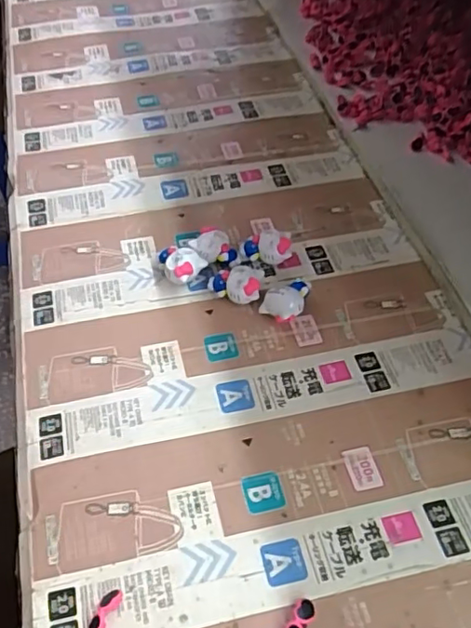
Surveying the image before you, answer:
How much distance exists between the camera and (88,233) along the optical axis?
42.7 centimetres

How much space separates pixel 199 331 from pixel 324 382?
84 millimetres

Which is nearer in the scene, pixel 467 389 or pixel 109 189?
pixel 467 389

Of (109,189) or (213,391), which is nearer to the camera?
(213,391)

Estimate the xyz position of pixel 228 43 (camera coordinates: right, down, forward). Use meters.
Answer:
(-0.008, -0.282, 0.613)

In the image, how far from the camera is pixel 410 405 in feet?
1.11

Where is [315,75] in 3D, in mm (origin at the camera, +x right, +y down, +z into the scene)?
(73, -220, 546)

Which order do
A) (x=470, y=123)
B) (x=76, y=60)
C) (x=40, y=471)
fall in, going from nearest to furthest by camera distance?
1. (x=40, y=471)
2. (x=470, y=123)
3. (x=76, y=60)

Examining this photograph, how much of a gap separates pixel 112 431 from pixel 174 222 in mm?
179

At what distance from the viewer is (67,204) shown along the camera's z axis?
44.7 cm

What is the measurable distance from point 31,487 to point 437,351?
25.2 centimetres

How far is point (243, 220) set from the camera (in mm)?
441

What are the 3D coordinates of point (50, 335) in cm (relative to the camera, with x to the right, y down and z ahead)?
(-11.8, 1.4, 36.5)

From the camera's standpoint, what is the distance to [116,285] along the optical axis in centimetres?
39.1

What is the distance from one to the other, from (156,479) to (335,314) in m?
0.16

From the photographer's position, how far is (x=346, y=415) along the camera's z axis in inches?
13.15

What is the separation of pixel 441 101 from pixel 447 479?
0.33 m

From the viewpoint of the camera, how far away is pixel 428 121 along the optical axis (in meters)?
0.49

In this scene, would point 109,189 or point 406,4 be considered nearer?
point 109,189

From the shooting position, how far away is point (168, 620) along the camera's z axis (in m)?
0.26

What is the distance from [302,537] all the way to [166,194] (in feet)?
0.91

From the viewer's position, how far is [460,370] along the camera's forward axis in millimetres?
357

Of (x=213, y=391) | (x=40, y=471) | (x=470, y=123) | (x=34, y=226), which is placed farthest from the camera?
(x=470, y=123)
